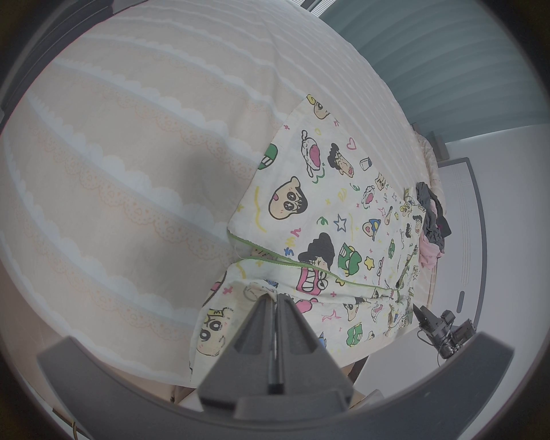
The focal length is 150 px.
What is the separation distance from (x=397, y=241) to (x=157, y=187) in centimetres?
45.6

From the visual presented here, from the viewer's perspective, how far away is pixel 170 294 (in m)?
0.090

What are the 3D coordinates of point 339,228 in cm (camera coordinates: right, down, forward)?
(8.6, 1.2, 18.8)

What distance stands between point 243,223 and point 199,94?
5.62 inches

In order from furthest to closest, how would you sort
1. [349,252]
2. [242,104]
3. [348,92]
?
[348,92]
[349,252]
[242,104]

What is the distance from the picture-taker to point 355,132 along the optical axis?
25.0cm

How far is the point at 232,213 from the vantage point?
12.2cm

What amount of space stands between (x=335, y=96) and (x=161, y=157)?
0.323 meters

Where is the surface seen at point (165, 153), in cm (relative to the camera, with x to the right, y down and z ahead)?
(-9.0, -5.5, 9.9)

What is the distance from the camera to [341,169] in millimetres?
207

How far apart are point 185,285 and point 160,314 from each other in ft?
0.107

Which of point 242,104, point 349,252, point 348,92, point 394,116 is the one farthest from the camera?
point 394,116

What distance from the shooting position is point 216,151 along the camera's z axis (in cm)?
12.0

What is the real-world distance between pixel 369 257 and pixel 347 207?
0.303ft

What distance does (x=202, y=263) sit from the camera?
0.345 ft

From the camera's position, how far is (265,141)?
0.146 m

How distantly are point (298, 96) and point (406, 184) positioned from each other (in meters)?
0.474

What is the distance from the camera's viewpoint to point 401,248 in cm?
31.2

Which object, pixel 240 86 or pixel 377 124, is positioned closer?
pixel 240 86

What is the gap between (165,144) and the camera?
99 millimetres

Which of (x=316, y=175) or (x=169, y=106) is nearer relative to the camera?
(x=169, y=106)

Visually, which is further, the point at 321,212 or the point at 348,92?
the point at 348,92

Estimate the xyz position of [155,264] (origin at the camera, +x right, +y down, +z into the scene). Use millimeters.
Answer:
(-87, 33, 89)
